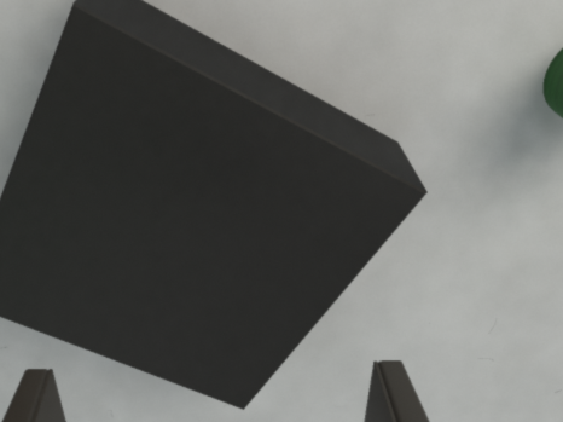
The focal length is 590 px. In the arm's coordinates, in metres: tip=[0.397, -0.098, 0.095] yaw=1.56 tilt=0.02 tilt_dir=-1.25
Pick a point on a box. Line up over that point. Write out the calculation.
Box: pixel (183, 203)
Spot straight below the gripper: (218, 198)
Offset right in the picture ≈ -0.013 m
Offset up in the picture ≈ -0.002 m
Picture right, in the arm's axes = (cos(yaw), sin(yaw)) = (cos(1.56), sin(1.56)) = (0.011, 1.000)
Picture up, in the arm's axes = (-sin(yaw), cos(yaw)) = (-1.000, 0.011)
Move = offset right × picture right + offset up × picture up = -0.013 × (0.011, 1.000) + (-0.002) × (-1.000, 0.011) = (0.002, -0.013) m
Target = tip + move = (0.397, -0.098) + (0.002, -0.013) = (0.399, -0.111) m
Length of the move = √(0.002² + (-0.013)²) = 0.013 m
Lined up before the move (within 0.02 m)? 0.013 < 0.02, so yes
